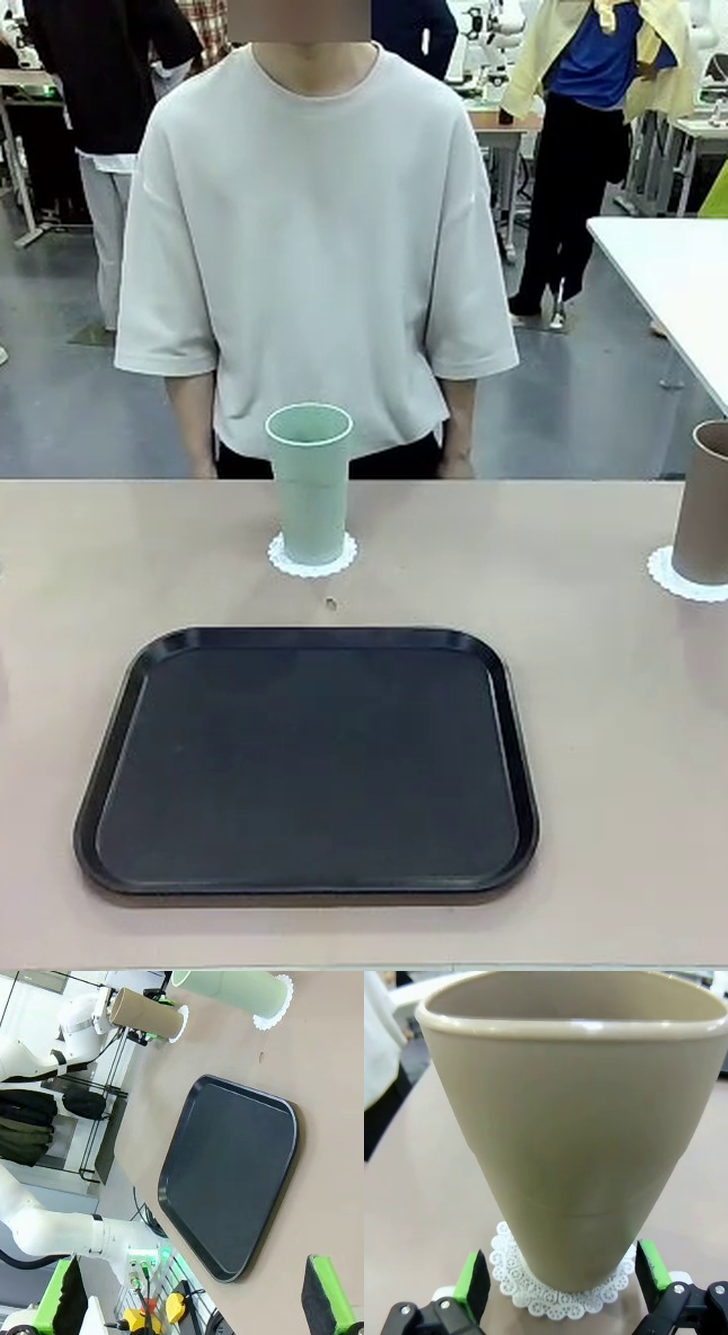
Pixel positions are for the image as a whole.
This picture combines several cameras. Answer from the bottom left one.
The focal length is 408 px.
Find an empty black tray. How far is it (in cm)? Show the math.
Location: (230, 1174)
Opposite edges: (196, 1255), (255, 1089)
Span in pixels = sqrt((255 - 196)^2 + (1255 - 1089)^2) = 176 px
Real span: about 26.7 cm
Depth = focal length * real span / span in pixels = 408 * 26.7 / 176 = 61.9 cm
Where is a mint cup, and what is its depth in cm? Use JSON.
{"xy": [230, 979], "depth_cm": 52.8}
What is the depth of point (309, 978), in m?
0.528
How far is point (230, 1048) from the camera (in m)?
0.693
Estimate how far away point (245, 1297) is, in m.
0.509
